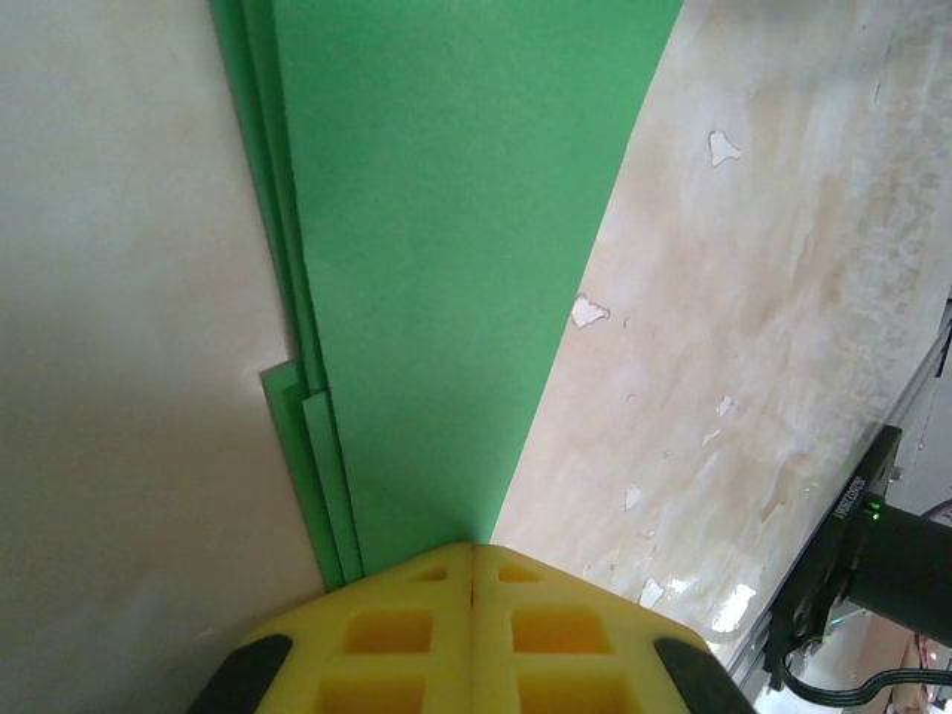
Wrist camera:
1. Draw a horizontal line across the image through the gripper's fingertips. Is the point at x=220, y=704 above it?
no
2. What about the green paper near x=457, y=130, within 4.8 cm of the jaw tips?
no
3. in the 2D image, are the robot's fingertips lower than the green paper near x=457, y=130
yes
